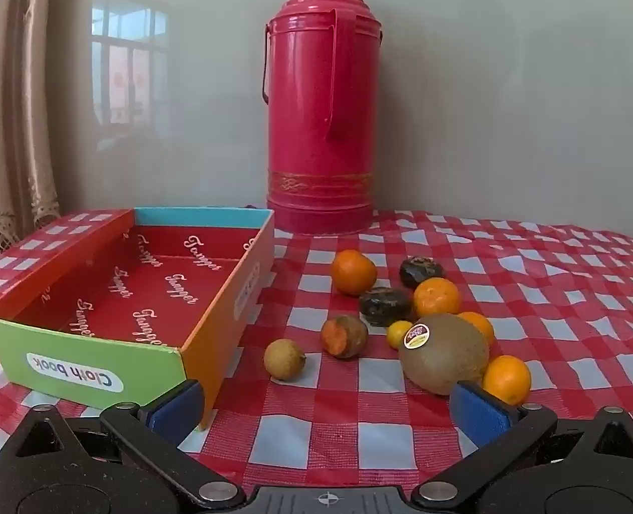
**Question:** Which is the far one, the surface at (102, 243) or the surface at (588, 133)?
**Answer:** the surface at (588, 133)

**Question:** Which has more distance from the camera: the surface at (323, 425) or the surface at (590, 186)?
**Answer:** the surface at (590, 186)

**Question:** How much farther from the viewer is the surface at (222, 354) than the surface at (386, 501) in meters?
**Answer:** roughly 0.170 m

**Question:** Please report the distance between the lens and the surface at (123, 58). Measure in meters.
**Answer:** roughly 0.559 m

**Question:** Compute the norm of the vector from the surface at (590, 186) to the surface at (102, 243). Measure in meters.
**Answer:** roughly 0.780 m

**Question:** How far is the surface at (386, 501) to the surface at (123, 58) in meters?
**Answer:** roughly 0.752 m

